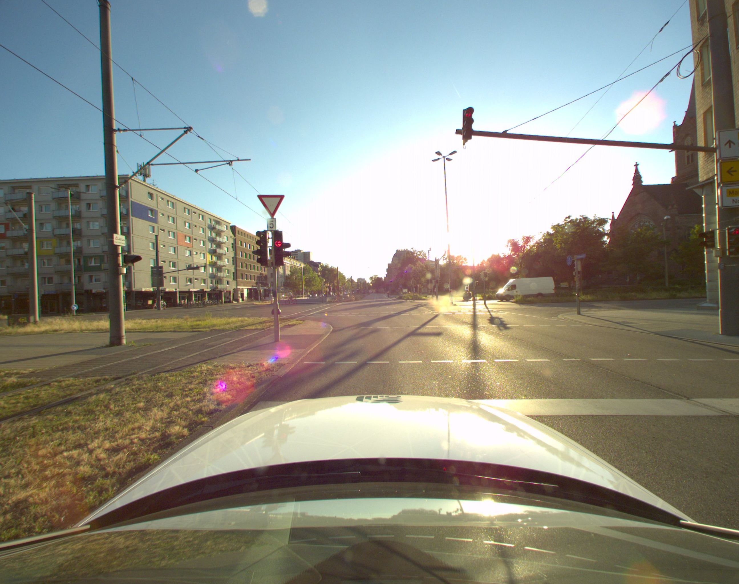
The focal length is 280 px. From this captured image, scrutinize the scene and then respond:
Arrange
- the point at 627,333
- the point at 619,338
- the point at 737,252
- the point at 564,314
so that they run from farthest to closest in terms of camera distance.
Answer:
1. the point at 737,252
2. the point at 564,314
3. the point at 627,333
4. the point at 619,338

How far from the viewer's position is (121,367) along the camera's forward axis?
641cm

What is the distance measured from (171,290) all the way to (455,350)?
59465 millimetres

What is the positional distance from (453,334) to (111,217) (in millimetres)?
11927

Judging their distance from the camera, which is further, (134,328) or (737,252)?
(737,252)

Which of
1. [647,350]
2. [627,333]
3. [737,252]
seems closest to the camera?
[647,350]

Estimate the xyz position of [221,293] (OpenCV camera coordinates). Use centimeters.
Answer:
(-3631, 25, 6860)

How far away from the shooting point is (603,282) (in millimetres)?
71093

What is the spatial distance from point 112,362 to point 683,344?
1486 cm

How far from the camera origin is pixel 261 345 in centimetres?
825

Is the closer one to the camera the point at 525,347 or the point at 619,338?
the point at 525,347

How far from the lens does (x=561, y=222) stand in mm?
43321

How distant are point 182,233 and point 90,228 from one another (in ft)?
43.2

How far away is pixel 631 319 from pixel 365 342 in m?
12.7

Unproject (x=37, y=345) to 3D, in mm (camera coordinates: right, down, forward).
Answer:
(-10839, 1741, 9270)

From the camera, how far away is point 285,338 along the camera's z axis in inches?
369

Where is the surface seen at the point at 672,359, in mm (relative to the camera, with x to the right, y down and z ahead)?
(6410, 1416, 5732)

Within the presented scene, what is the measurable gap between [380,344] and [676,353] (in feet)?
23.2

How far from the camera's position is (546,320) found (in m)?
13.5

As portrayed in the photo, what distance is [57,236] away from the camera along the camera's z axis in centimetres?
4369

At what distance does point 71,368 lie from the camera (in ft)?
20.9

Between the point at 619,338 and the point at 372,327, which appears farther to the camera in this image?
the point at 372,327

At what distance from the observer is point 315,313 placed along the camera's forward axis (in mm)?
21321
